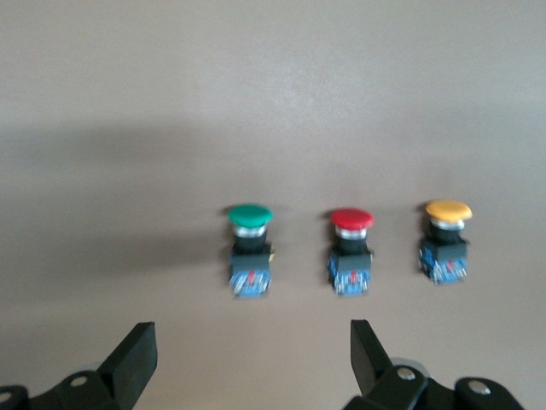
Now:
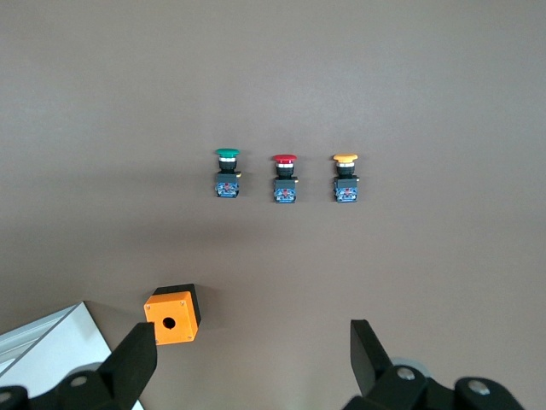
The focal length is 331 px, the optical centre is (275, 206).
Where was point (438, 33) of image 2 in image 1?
out of view
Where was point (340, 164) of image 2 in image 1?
[440, 222]
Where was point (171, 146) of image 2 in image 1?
[137, 207]
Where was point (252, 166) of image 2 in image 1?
[289, 230]
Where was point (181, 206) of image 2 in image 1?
[164, 308]
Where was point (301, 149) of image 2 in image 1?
[371, 196]
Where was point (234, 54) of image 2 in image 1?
[255, 27]
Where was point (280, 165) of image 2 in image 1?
[344, 232]
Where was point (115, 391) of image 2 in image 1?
on the gripper
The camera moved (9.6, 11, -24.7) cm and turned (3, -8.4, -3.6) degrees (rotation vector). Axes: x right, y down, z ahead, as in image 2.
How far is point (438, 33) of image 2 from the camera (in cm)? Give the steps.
In image 1: out of view, so can't triangulate
Depth by eye ≈ 51.1 cm
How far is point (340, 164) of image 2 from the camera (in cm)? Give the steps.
In image 1: (440, 222)
Lens distortion: small
Without the rotation = (440, 222) rotated by (-3, 8.4, 3.6) degrees = (505, 255)
Shift in x = 505 - 340 = 165 px
Pixels from centre = 505 - 275 = 230 px
Depth = (focal length * move right - pixels from centre * move ahead) / shift = (331 * 9.6 - 230 * (-24.7)) / 165 = (3177.6 - (-5681)) / 165 = 8858.6 / 165 = 53.7 cm
